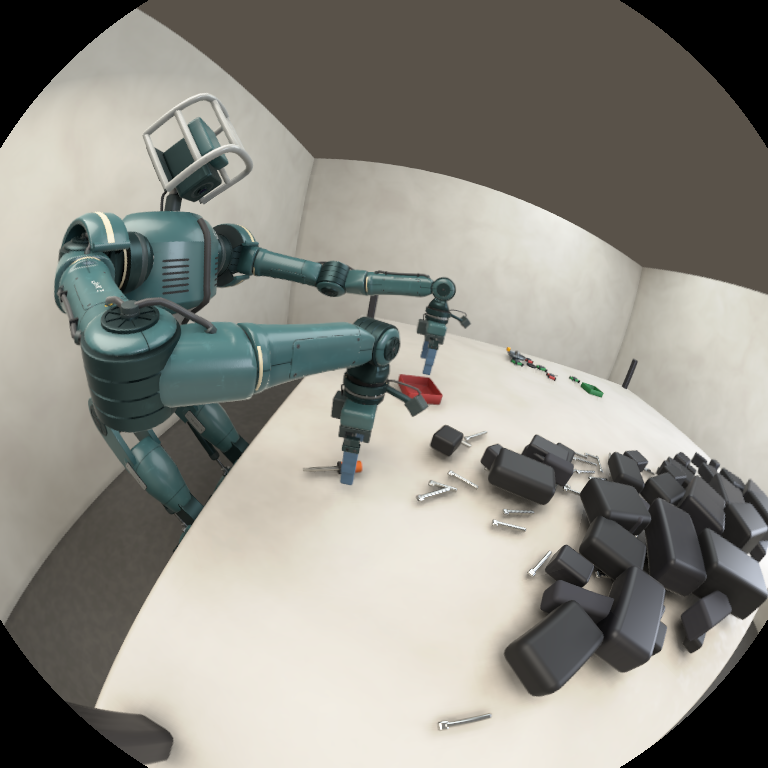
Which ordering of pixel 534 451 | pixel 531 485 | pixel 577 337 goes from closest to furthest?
pixel 531 485 < pixel 534 451 < pixel 577 337

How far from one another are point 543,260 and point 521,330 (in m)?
0.918

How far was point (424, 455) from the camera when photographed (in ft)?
1.869

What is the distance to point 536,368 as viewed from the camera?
1516mm

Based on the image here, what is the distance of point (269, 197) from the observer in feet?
6.017

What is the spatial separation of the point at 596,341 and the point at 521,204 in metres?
2.071

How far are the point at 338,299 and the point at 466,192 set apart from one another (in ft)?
6.351

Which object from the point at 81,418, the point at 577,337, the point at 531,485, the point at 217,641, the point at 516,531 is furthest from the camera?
the point at 577,337

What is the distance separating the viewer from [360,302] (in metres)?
3.004

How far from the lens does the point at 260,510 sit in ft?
1.169

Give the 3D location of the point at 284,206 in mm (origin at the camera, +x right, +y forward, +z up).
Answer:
(-979, 2153, 1747)

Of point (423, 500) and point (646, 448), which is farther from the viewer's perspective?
point (646, 448)

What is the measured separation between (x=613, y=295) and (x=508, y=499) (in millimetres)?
3855

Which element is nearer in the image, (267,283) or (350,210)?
(267,283)

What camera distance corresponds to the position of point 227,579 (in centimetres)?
23.9

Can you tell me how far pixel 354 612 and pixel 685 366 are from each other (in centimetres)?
375.8

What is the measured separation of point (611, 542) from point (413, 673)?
36.7 centimetres

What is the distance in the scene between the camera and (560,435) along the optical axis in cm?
76.4

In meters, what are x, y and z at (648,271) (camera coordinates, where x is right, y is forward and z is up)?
(3.679, 2.248, 1.565)

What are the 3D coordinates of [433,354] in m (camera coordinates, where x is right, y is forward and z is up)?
(0.123, 0.667, 0.074)

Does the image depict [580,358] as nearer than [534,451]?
No

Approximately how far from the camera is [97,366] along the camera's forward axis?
0.336 feet

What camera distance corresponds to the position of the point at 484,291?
283.7 cm
